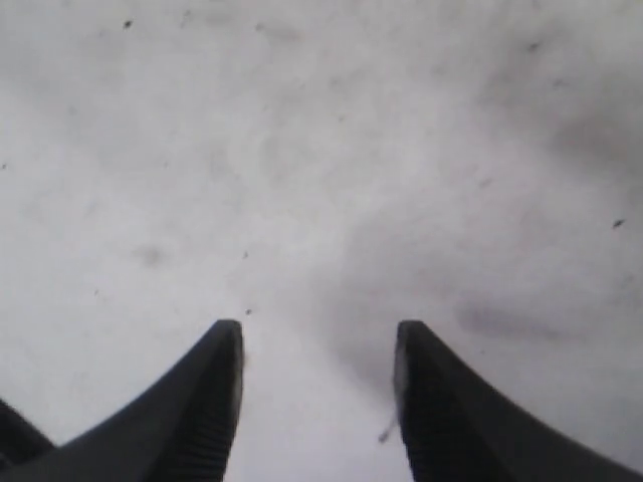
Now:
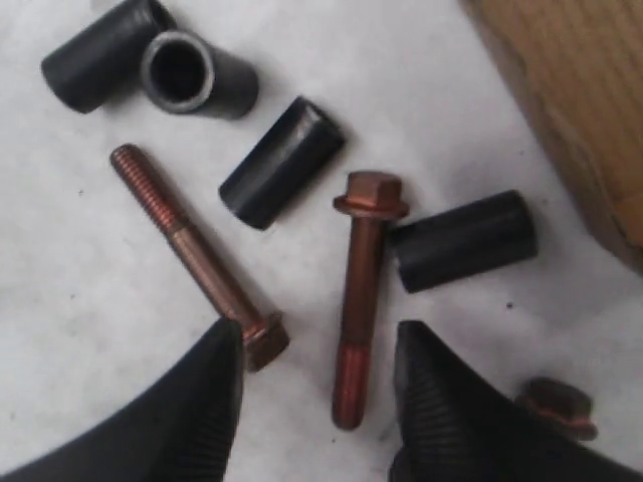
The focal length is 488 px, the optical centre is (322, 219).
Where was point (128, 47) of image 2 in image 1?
out of view
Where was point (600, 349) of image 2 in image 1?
out of view
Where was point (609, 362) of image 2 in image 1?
out of view
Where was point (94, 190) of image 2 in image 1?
out of view
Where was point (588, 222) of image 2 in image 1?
out of view
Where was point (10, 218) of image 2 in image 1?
out of view
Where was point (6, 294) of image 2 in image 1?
out of view
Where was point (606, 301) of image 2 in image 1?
out of view
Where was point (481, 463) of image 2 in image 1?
on the gripper
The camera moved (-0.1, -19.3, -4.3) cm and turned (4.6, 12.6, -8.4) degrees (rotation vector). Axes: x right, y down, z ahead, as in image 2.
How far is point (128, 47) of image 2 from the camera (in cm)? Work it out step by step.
Same point in image 1: out of view, so can't triangulate
Depth by eye ≈ 12.6 cm
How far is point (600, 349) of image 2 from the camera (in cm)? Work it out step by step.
Same point in image 1: out of view, so can't triangulate
Depth by eye ≈ 13.8 cm
